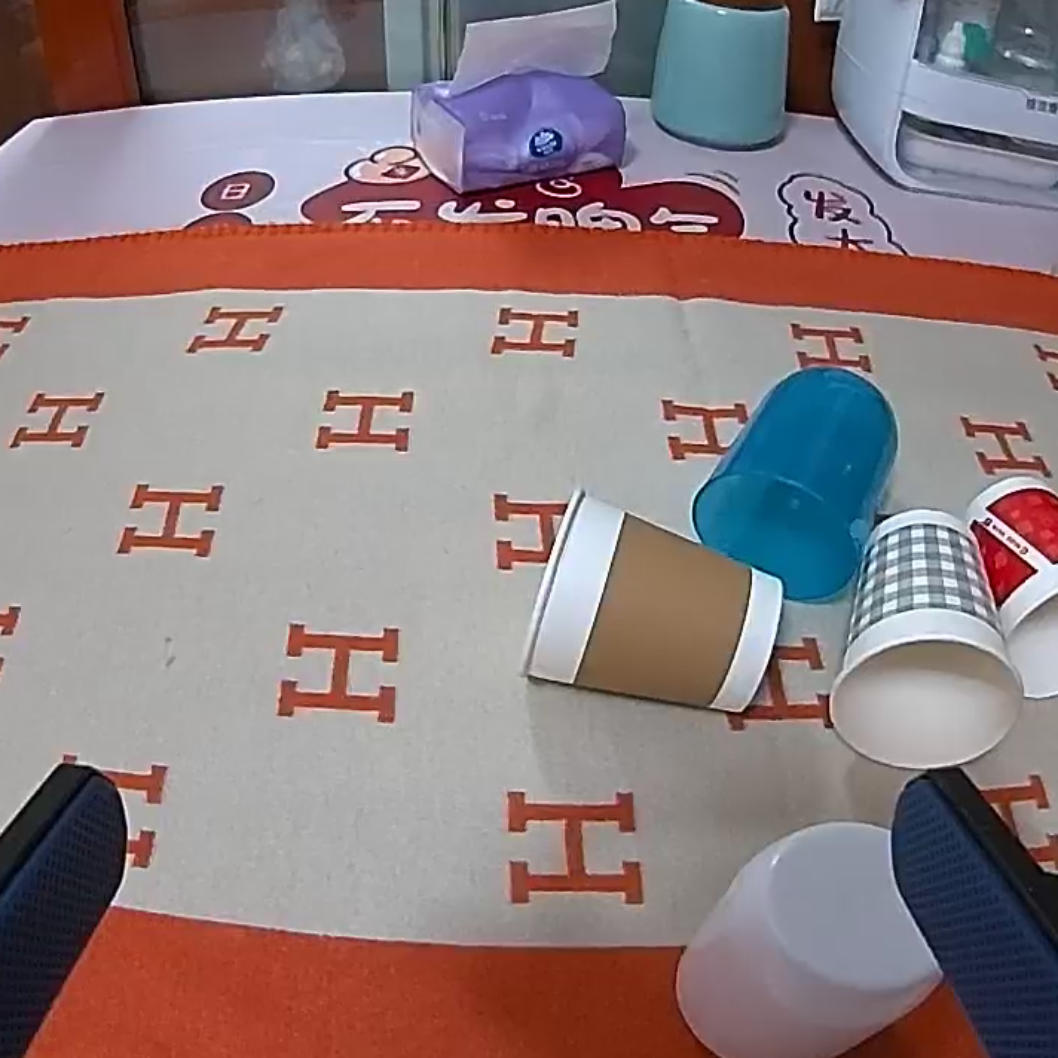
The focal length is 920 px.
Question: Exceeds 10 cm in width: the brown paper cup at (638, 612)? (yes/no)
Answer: No

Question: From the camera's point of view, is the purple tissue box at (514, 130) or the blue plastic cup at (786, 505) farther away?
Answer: purple tissue box

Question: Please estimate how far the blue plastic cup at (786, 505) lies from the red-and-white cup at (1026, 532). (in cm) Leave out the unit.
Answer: 10.4

